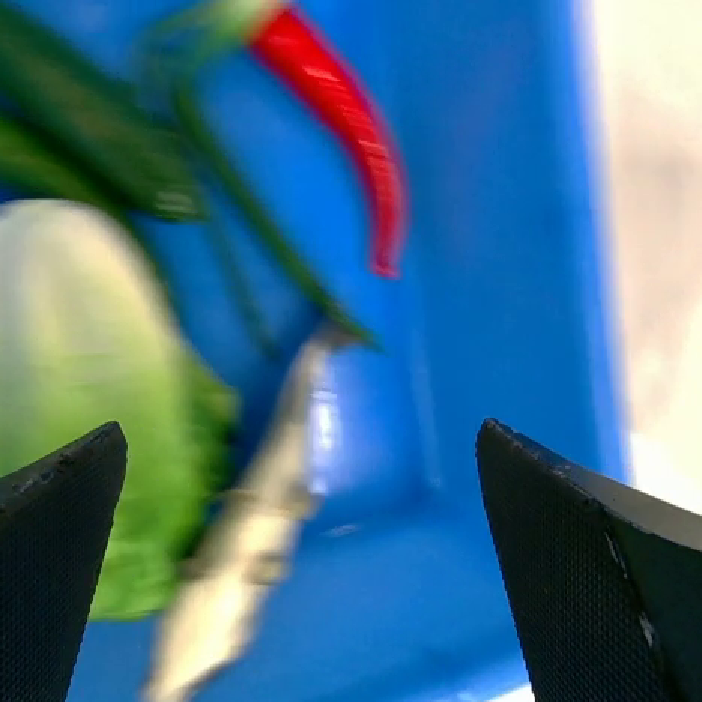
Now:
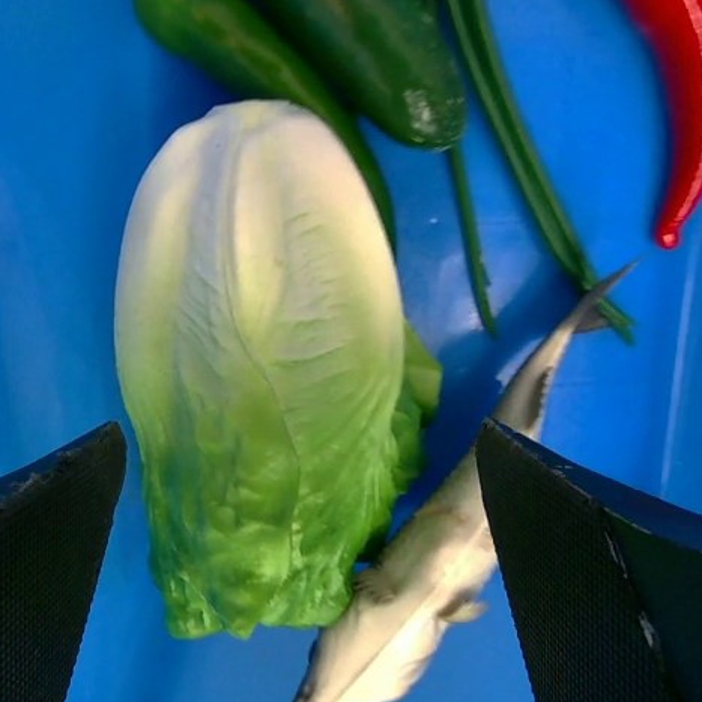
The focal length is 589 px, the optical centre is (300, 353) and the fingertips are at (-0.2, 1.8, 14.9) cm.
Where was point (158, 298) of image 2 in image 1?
out of view
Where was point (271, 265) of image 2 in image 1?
[59, 322]
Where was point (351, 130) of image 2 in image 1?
[120, 214]
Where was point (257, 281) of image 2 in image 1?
[49, 335]
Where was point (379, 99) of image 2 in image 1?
[137, 192]
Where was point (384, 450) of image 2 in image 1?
[189, 456]
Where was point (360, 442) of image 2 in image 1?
[163, 449]
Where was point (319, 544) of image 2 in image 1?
[142, 533]
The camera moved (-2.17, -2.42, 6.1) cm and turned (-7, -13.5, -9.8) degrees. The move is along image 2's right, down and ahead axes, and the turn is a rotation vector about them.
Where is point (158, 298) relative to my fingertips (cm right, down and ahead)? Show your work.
Same point in image 1: out of view, so can't triangulate
Estimated depth ≈ 17.4 cm
Right of the camera = (x - centre x) * depth / focal length = (158 - 300) * 17.4 / 589 = -4.2 cm
Down from the camera = (y - centre y) * depth / focal length = (298 - 353) * 17.4 / 589 = -1.6 cm
Offset = (right, down, depth) - fingertips = (-4.2, -1.6, 17.4) - (-0.2, 1.8, 14.9) = (-4.0, -3.4, 2.5) cm
Between the fingers? no
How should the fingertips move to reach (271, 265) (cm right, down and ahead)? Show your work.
Same point in image 1: (59, 322)
Lens distortion: small
Without the rotation = (59, 322) rotated by (7, 13.5, 9.8) degrees = (220, 226)
Parallax in x = 220 - 271 = -51 px
Pixels from centre = 220 - 300 = -80 px
Depth = (focal length * move right - pixels from centre * move ahead) / parallax = (589 * (-2.17) - (-80) * 6.1) / (-51) = (-1278.13 - (-488)) / (-51) = -790.13 / (-51) = 15.5 cm
Right of the camera = (x - centre x) * depth / focal length = (271 - 300) * 15.5 / 589 = -0.8 cm
Down from the camera = (y - centre y) * depth / focal length = (265 - 353) * 15.5 / 589 = -2.3 cm
Offset = (right, down, depth) - fingertips = (-0.8, -2.3, 15.5) - (-0.2, 1.8, 14.9) = (-0.6, -4.1, 0.6) cm
Between the fingers? no
